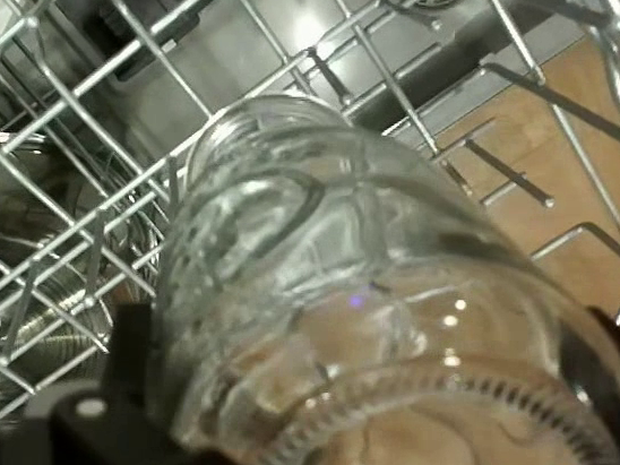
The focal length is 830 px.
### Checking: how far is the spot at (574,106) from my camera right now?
331 mm from the camera.

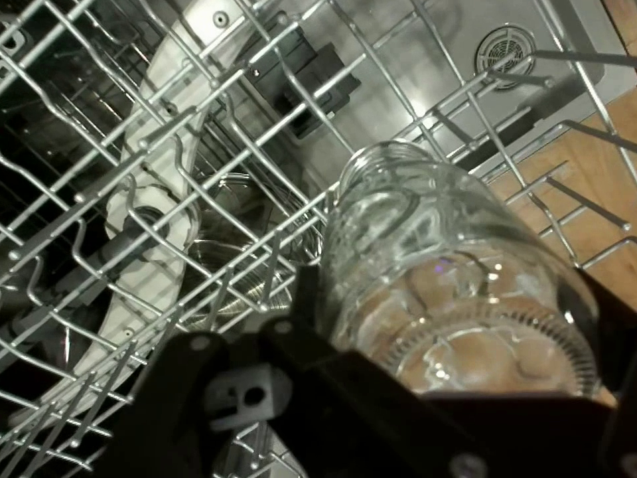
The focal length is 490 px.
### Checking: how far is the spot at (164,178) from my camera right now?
338 mm from the camera.

